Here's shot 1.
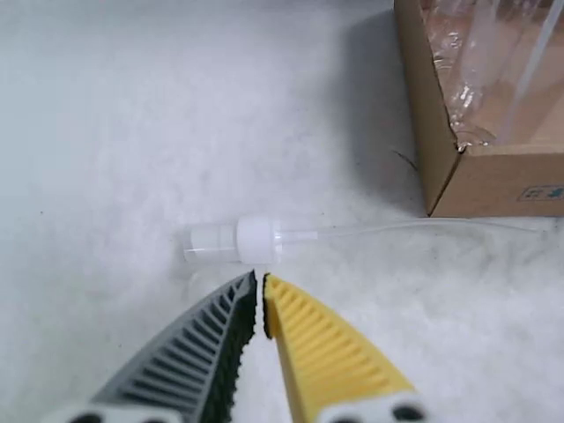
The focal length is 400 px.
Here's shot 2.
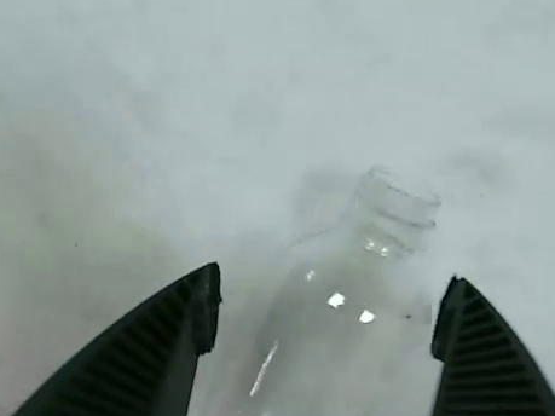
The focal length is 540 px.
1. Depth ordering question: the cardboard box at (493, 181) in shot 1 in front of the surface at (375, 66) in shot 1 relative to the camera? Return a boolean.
True
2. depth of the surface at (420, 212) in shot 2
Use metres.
0.147 m
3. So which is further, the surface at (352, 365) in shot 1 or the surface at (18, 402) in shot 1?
The surface at (18, 402) in shot 1
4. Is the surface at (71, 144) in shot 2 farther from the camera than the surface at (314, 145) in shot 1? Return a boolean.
False
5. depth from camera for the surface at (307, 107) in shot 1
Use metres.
0.228 m
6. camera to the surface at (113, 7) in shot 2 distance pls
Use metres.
0.151 m
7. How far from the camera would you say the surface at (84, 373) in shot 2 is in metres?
0.095 m
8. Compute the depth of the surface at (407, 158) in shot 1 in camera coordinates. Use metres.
0.206 m
